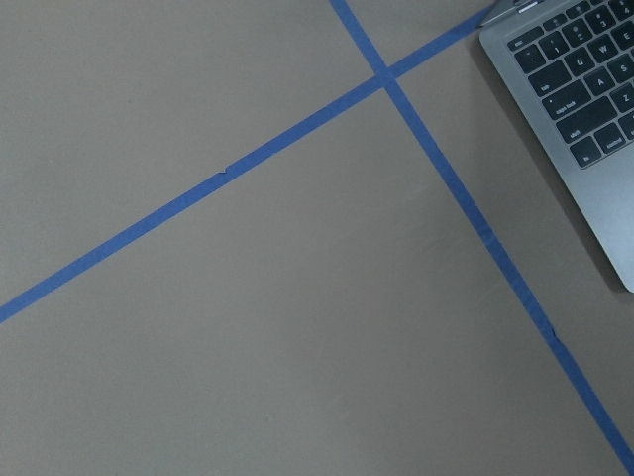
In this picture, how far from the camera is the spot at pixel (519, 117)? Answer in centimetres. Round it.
33 cm from the camera.
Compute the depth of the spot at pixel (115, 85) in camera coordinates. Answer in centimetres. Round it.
Roughly 34 cm from the viewpoint.
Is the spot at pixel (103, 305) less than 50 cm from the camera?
yes
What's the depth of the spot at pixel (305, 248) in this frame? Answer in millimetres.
Its depth is about 332 mm.
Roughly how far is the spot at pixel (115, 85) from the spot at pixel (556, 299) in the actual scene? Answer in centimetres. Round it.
I get 35 cm.
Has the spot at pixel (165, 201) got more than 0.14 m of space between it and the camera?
yes
